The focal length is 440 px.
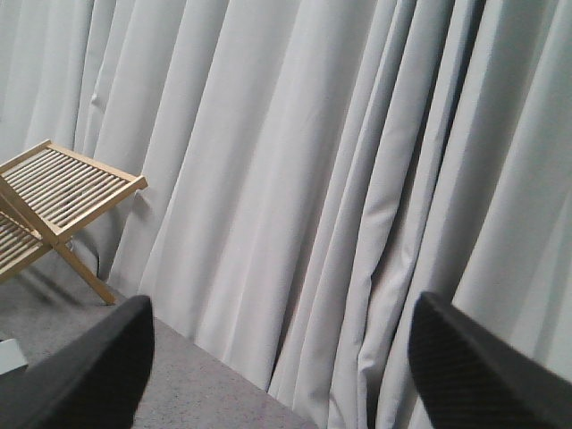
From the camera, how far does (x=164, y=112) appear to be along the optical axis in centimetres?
94.6

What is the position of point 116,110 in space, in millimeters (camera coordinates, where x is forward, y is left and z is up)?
(1049, 411, 225)

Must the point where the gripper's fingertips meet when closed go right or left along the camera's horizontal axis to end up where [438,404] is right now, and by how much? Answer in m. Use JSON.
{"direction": "right", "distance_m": 0.033}

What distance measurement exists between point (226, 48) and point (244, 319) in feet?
1.671

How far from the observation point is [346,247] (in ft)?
2.204

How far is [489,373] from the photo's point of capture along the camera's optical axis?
0.077 meters

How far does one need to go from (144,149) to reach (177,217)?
249 mm

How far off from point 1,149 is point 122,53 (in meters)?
0.671

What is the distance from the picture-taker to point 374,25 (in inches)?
26.07

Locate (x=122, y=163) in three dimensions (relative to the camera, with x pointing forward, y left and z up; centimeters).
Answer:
(104.9, 39.7, 10.0)

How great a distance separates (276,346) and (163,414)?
0.709 feet

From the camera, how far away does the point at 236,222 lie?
0.862 m

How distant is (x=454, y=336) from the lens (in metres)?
0.090

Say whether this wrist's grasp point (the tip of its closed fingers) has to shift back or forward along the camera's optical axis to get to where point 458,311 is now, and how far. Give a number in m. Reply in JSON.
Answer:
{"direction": "back", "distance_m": 0.019}

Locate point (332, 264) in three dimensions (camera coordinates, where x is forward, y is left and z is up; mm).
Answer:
(673, -66, -91)

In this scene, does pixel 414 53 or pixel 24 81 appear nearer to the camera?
pixel 414 53

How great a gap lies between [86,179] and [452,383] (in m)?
1.014

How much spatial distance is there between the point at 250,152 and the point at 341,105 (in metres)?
0.211

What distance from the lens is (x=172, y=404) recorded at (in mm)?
643

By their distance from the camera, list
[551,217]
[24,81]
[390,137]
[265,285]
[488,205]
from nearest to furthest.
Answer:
1. [551,217]
2. [488,205]
3. [390,137]
4. [265,285]
5. [24,81]

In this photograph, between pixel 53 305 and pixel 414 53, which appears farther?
pixel 53 305

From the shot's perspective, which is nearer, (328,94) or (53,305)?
(328,94)

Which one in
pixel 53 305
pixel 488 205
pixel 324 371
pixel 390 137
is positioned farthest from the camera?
pixel 53 305

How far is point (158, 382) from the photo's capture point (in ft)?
2.265

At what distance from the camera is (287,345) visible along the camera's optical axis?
0.729 m

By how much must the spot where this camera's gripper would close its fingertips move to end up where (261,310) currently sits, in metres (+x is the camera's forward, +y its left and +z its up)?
(0.645, 0.049, -0.152)

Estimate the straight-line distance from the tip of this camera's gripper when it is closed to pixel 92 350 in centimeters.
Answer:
5.1
